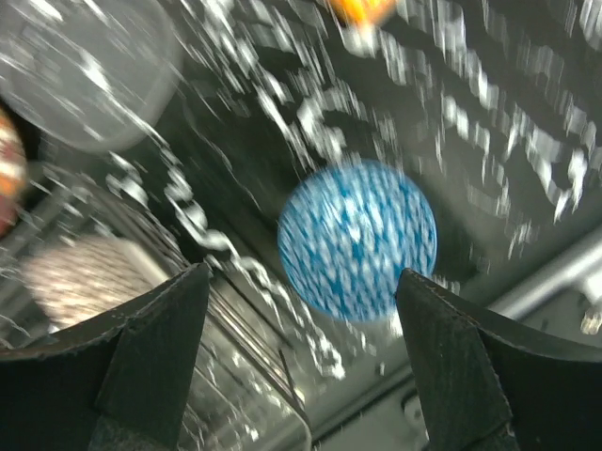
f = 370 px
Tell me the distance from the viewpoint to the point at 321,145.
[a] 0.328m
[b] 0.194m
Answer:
a
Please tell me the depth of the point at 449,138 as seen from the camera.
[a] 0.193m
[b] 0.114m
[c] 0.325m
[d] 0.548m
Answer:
c
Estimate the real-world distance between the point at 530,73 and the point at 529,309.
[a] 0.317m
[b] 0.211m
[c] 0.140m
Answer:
b
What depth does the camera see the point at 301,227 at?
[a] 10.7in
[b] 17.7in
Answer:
a
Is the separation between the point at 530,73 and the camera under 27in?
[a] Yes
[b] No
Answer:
a
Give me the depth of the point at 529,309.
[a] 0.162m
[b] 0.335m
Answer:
b
